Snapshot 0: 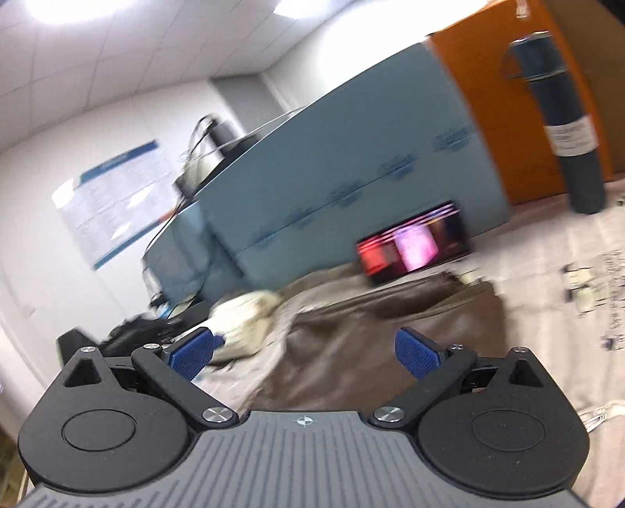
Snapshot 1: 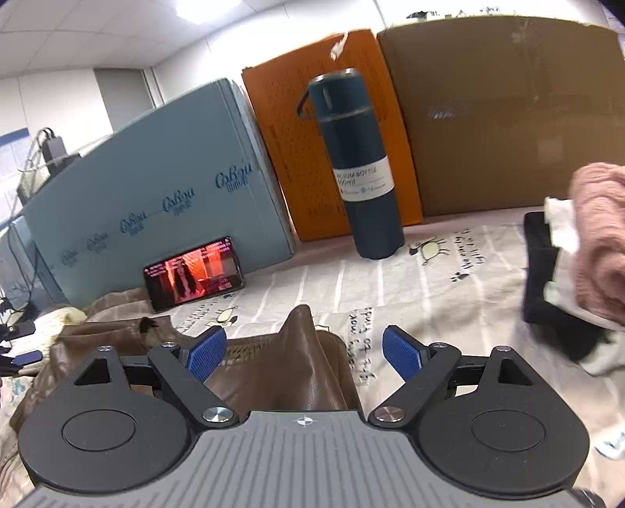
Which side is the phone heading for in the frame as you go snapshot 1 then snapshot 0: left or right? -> right
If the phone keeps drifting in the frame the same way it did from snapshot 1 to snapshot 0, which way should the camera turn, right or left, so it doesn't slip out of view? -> right
